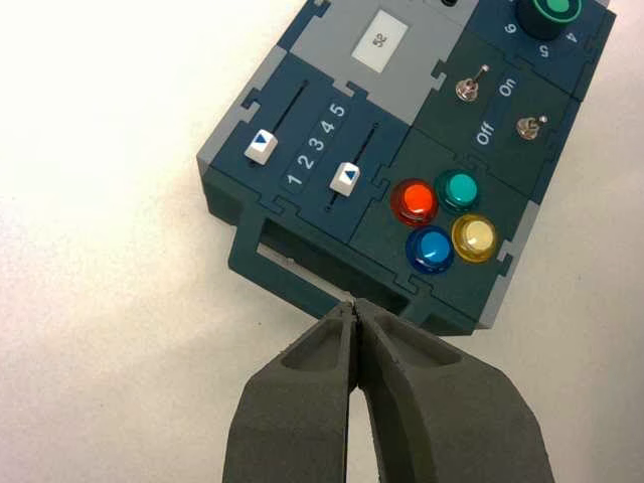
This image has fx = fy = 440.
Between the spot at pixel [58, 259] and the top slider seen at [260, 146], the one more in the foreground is the top slider seen at [260, 146].
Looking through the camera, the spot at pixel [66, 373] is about 313 mm away.
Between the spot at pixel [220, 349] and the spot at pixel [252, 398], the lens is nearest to the spot at pixel [252, 398].
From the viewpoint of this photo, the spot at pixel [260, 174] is 279 mm away.
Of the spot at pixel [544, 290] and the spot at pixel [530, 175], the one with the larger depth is the spot at pixel [544, 290].
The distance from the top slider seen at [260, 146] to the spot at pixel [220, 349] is 163 mm.
